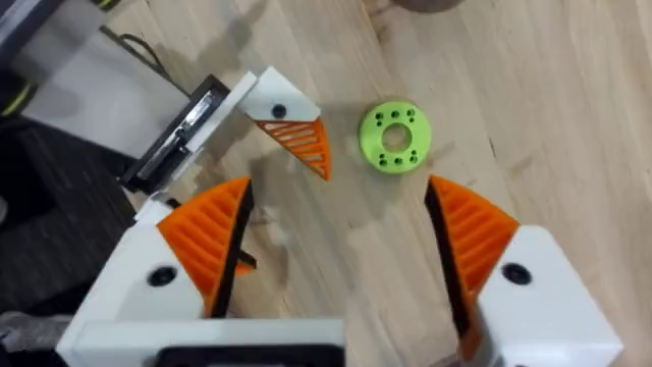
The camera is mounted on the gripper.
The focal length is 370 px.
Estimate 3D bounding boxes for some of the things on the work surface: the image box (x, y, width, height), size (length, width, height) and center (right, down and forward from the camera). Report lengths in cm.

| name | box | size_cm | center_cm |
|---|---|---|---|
| green ring | [359, 102, 73, 72] | [8.3, 8.2, 2.0] | [8.2, -5.6, 45.3] |

